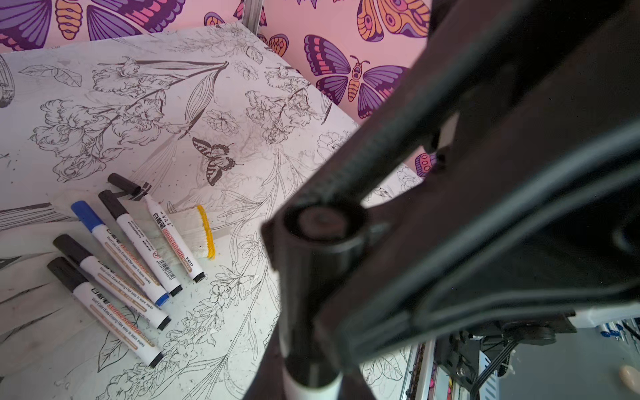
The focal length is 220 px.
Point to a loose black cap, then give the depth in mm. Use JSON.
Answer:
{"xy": [124, 184], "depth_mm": 281}

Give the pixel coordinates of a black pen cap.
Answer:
[320,239]

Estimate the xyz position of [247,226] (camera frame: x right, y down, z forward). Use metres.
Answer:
(-0.091, 0.042, 0.328)

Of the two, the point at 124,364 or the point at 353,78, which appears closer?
the point at 124,364

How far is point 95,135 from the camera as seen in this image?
308 mm

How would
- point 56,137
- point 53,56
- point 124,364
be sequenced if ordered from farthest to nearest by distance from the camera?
point 53,56
point 56,137
point 124,364

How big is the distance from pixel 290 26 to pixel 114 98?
0.447 metres

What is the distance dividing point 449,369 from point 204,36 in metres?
0.759

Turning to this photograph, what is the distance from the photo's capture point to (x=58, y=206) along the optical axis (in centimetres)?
24.5

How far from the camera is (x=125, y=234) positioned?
0.247 m

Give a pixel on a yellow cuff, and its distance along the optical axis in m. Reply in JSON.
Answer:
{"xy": [208, 232], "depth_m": 0.293}

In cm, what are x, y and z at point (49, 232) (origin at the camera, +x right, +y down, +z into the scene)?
(-26.8, 3.6, 23.1)

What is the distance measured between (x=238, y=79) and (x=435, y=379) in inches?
24.11

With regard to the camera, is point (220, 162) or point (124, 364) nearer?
point (124, 364)

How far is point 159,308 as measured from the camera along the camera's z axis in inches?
9.25

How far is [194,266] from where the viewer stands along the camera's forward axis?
0.260m

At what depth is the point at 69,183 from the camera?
0.875ft

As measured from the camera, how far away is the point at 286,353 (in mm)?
55

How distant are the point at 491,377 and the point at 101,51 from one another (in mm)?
818

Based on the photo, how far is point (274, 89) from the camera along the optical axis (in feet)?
1.704
